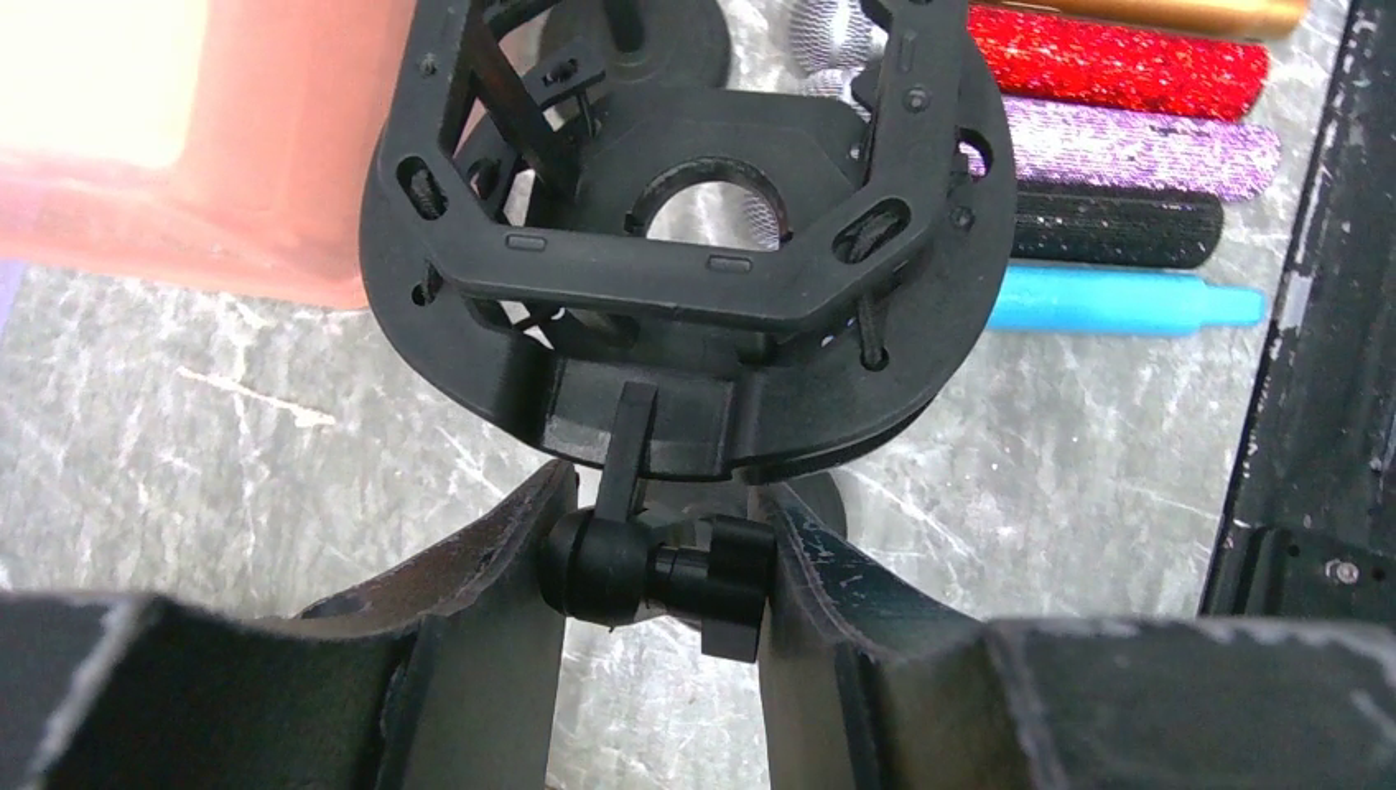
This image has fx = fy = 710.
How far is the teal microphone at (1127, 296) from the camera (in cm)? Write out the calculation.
True span ≈ 3.0 cm
Endpoints: (1126, 333), (1129, 273)
Span in the image = √((1129 - 1126)² + (333 - 273)²) = 60 px
Depth = focal length × true span / span in the image = 710 × 3.0 / 60 = 35.5 cm
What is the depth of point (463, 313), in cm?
12.6
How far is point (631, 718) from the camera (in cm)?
38.4
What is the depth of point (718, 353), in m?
0.123
